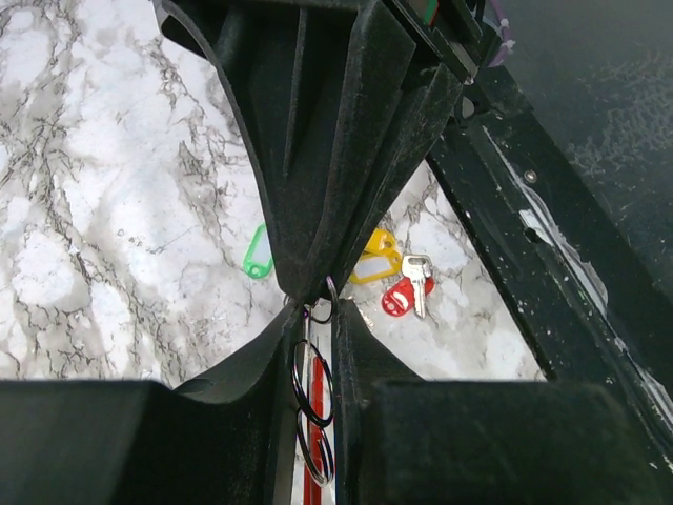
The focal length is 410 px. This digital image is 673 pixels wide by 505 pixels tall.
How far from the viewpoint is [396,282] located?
0.33 m

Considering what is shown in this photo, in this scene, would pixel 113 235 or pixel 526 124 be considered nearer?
pixel 113 235

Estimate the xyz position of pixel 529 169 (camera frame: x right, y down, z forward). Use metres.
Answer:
(0.176, -0.082, 0.382)

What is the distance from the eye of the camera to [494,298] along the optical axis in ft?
1.08

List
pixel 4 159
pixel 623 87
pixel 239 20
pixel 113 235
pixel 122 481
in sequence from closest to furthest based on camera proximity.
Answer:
1. pixel 122 481
2. pixel 239 20
3. pixel 113 235
4. pixel 4 159
5. pixel 623 87

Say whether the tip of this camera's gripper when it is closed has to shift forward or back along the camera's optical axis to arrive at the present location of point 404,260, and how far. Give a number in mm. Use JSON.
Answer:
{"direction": "forward", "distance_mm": 187}

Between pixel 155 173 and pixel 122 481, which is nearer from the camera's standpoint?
pixel 122 481

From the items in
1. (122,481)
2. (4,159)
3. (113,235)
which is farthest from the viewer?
(4,159)

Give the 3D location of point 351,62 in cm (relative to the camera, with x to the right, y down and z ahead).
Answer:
(0.3, -4.6, 9.6)

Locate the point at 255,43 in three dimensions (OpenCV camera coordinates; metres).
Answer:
(-0.028, -0.070, 0.133)

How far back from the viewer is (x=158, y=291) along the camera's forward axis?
315mm

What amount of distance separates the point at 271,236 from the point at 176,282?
21.9 centimetres

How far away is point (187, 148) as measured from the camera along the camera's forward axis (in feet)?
1.22

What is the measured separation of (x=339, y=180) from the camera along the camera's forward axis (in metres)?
0.11

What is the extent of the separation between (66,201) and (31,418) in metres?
0.38

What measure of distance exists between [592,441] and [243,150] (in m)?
0.38

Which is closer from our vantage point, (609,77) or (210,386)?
(210,386)

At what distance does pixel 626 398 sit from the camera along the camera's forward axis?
1.003 ft

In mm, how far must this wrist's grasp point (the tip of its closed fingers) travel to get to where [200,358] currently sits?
183

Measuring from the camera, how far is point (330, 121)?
117 mm

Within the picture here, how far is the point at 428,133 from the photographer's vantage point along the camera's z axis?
0.417ft

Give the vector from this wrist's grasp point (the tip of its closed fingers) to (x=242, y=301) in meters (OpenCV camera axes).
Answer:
(-0.068, 0.015, 0.167)

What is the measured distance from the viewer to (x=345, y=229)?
12.1cm

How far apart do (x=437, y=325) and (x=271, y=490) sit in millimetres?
261

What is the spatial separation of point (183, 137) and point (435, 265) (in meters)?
0.25

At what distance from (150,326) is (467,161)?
307 millimetres

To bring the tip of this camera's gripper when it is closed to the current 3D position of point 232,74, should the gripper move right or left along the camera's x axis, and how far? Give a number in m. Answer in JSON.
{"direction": "left", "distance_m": 0.028}
